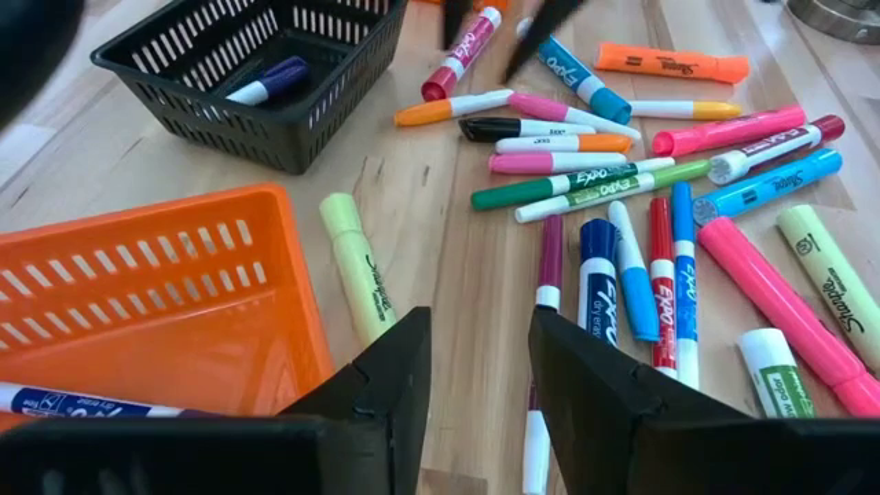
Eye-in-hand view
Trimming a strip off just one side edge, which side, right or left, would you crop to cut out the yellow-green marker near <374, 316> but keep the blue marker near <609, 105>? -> left
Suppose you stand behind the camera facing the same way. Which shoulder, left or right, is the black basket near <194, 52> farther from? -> right
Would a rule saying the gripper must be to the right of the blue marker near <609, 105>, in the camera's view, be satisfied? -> no
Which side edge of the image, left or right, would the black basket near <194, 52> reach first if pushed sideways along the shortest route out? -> left
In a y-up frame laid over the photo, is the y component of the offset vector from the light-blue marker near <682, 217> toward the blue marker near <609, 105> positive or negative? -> positive
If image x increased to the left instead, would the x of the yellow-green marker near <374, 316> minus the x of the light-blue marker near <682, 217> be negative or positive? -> positive
